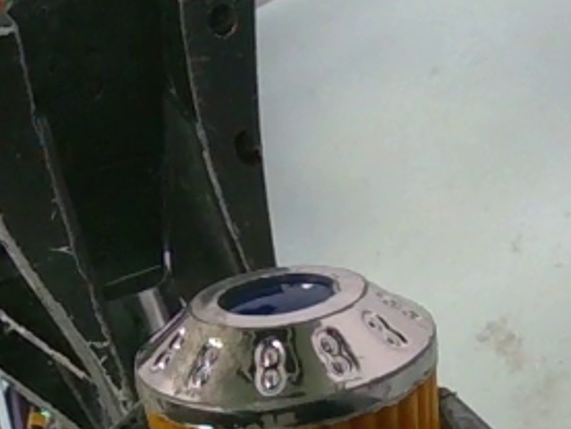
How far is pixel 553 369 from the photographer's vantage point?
0.486 m

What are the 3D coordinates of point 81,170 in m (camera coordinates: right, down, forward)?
(-0.053, -0.011, 0.235)

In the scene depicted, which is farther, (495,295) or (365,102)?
(365,102)

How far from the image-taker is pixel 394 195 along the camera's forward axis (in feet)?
1.974

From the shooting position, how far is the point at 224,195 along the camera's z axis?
228mm

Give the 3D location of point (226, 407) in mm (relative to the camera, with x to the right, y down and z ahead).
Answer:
(-7, 22, 99)

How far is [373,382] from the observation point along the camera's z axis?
0.328 feet

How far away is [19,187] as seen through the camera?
0.205 m

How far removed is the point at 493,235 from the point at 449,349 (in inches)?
3.31

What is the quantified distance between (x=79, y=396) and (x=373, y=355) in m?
0.150

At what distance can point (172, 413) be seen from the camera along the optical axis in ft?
0.337

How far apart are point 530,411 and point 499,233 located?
0.123 metres

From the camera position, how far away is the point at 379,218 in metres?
0.593

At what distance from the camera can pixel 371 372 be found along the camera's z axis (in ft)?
0.330

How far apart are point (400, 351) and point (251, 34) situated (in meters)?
0.140

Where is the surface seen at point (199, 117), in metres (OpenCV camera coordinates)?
(-0.021, -0.024, 0.224)

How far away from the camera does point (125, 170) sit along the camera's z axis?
243 millimetres

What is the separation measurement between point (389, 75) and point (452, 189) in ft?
0.413

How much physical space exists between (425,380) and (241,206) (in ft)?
0.422
